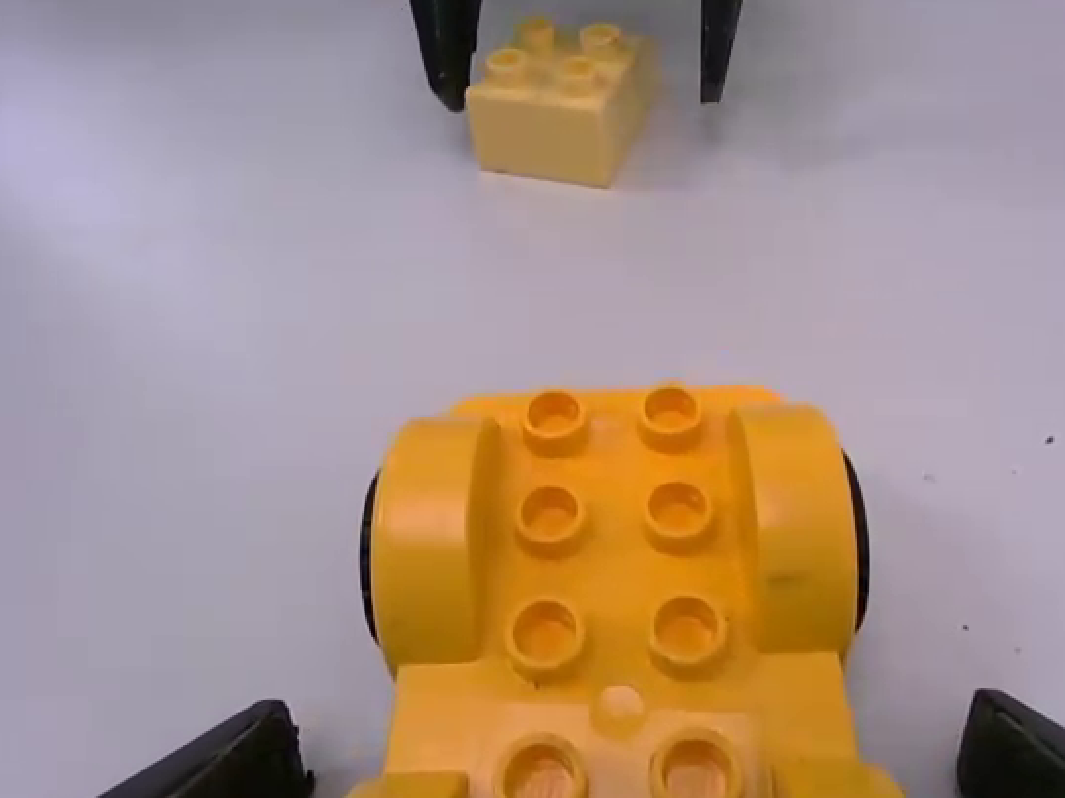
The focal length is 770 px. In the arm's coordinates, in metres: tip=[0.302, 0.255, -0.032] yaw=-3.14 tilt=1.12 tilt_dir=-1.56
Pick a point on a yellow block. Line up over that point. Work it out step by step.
Yellow block: at (559, 103)
Going straight down, the gripper lands at: (631, 739)
Gap right in the image: about -0.015 m
Gap up in the image: about 0.131 m
Image right, in the arm's axes = (cos(yaw), sin(yaw)) = (cos(-3.14), sin(-3.14)) = (-1.000, -0.002)
Image up, in the arm's axes = (-sin(yaw), cos(yaw)) = (0.002, -1.000)
Move = gap right * image right + gap up * image up = -0.015 * (-1.000, -0.002) + 0.131 * (0.002, -1.000) = (0.015, -0.131) m
New position = tip + move = (0.302, 0.255) + (0.015, -0.131) = (0.317, 0.124) m
Distance to move = sqrt(0.015^2 + (-0.131)^2) = 0.132 m
Lined up already (within 0.02 m)? 0.132 >= 0.02, so no
